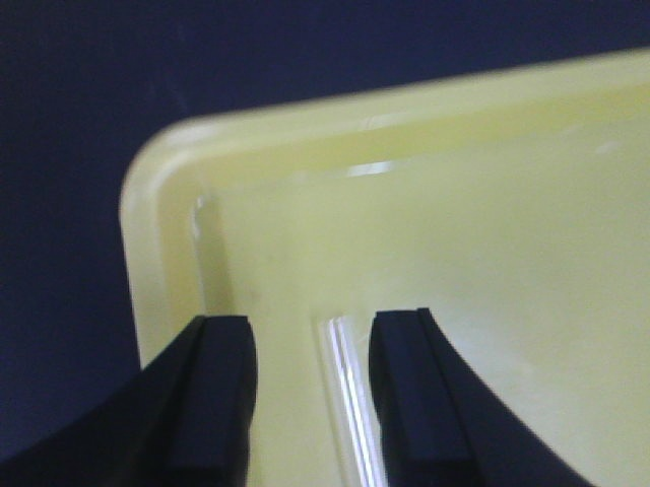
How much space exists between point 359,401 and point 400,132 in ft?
0.417

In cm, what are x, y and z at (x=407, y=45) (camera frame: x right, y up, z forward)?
(5.0, 9.4, 26.8)

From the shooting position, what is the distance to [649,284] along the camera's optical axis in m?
0.255

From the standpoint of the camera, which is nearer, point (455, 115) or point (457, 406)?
point (457, 406)

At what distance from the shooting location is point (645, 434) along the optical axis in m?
0.242

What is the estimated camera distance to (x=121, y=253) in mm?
234

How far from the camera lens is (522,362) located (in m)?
0.243

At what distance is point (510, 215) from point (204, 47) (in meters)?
0.177

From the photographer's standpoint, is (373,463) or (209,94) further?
(209,94)

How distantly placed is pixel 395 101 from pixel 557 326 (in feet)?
0.443

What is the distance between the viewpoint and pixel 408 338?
94 millimetres

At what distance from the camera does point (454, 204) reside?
25.2 centimetres

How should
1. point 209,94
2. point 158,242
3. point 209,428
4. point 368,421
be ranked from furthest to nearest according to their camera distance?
point 209,94, point 368,421, point 158,242, point 209,428

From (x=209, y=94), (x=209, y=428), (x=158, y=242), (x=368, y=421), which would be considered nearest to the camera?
(x=209, y=428)

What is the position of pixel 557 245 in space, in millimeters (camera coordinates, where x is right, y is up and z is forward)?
(122, -12, 254)

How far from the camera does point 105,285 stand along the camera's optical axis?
0.230 m

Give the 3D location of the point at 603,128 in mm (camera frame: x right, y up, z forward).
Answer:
(153, 49, 266)

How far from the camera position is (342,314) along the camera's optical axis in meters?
0.240

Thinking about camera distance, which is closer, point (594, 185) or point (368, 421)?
point (368, 421)

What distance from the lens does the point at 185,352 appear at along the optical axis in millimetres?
91

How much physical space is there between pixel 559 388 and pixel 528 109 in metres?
0.135

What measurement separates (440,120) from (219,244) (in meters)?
0.119

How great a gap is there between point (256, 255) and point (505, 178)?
13.2cm
